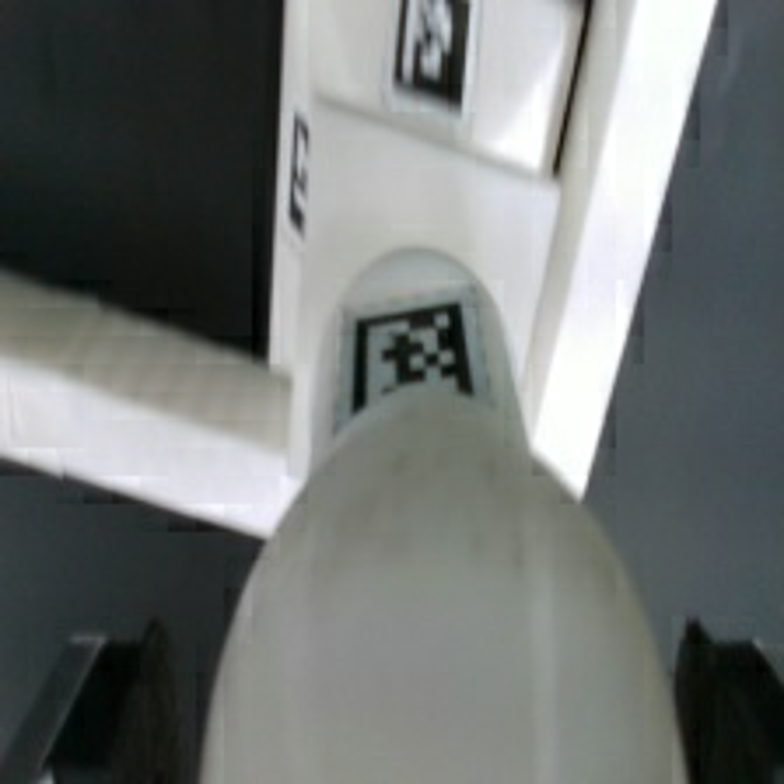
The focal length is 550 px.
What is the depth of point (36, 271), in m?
0.200
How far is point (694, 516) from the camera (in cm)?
22.7
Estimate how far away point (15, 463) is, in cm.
22.3
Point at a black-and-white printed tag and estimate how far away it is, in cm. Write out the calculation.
Location: (435, 36)
Edge pixels: (396, 49), (469, 56)
Span in pixels = √((469 - 396)² + (56 - 49)²) = 73 px
Real span ≈ 2.2 cm
Distance from the camera = focal length · real span / span in pixels = 550 · 2.2 / 73 = 16.6 cm
